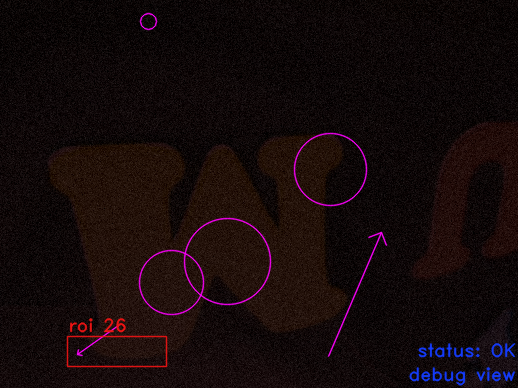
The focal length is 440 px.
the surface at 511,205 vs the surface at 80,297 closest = surface at 80,297
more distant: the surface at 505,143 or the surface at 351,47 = surface at 505,143
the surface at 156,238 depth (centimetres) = 47
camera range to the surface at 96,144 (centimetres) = 41
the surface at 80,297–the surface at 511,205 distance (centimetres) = 72
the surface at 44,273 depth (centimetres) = 43
